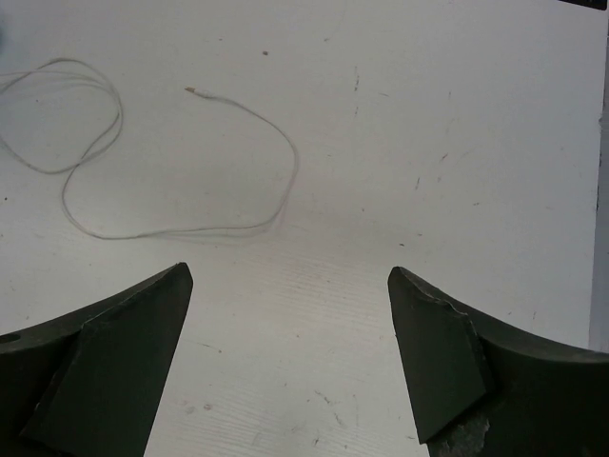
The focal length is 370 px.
Q: Depth of pixel (135,401) from the viewer? (in cm) Return JSON.
A: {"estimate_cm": 10.3}
Q: Pixel (41,144) — depth? (in cm) Return JSON.
A: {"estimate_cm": 39.4}
Q: What depth would a depth sensor at the camera report for pixel (348,245)? (in cm) Return JSON.
A: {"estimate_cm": 37.1}
Q: What's the z-distance of pixel (553,81) from the camera? (in cm) Return JSON.
A: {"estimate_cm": 42.7}
Q: camera to pixel (197,314) distance pls
(in cm) Return JSON.
A: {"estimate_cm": 35.0}
